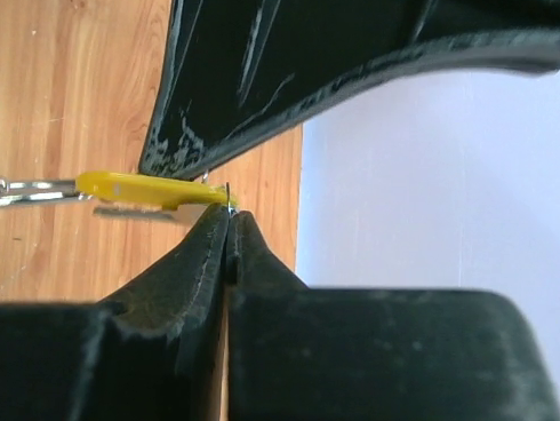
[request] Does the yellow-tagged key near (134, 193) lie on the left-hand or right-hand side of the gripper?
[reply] left
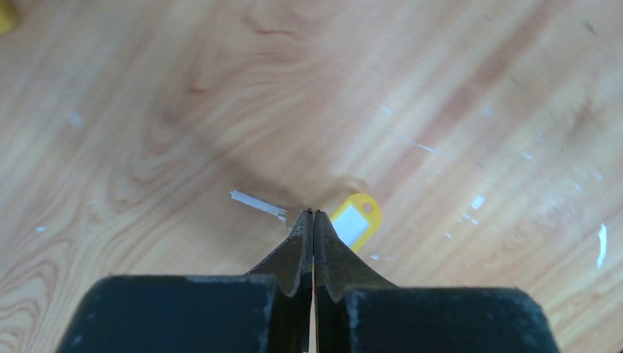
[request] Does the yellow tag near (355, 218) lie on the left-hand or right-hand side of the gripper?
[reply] right
